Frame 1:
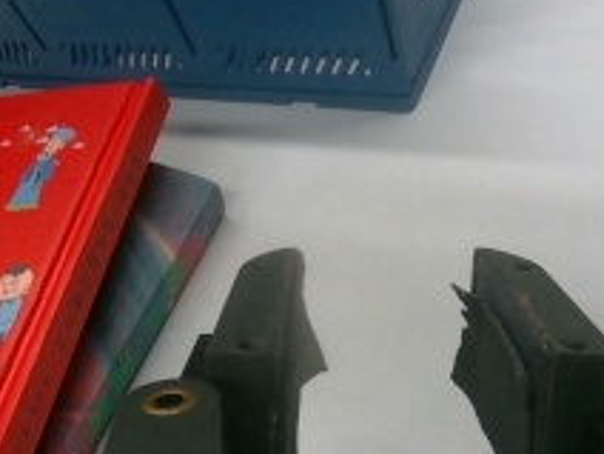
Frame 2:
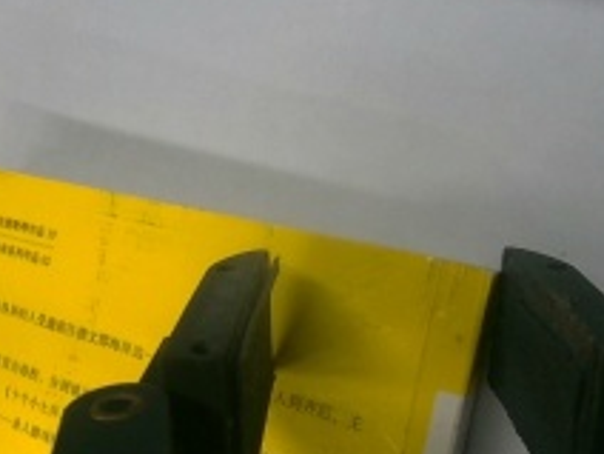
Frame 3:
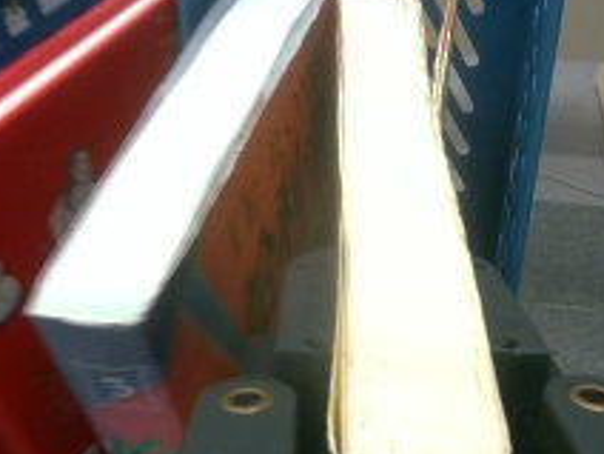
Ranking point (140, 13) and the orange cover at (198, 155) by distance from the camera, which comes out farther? point (140, 13)
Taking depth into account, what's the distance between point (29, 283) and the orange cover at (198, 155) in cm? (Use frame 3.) approx. 4.5 cm
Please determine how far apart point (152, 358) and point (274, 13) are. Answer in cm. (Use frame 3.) approx. 8.9 cm
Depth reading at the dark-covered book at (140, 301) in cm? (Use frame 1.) approx. 18.1 cm
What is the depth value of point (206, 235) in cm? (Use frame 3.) approx. 9.4 cm
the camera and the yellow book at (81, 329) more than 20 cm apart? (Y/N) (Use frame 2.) N
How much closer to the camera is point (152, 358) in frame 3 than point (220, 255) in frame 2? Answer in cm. 2.4 cm
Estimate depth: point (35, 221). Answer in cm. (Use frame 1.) approx. 17.4 cm
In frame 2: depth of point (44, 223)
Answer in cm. approx. 13.0 cm
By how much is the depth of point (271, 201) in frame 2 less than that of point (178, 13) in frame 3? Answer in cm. 2.1 cm
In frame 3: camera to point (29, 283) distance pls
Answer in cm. approx. 12.0 cm
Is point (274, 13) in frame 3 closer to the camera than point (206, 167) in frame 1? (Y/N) Y
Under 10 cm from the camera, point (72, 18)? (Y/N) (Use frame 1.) N
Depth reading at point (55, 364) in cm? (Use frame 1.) approx. 15.3 cm
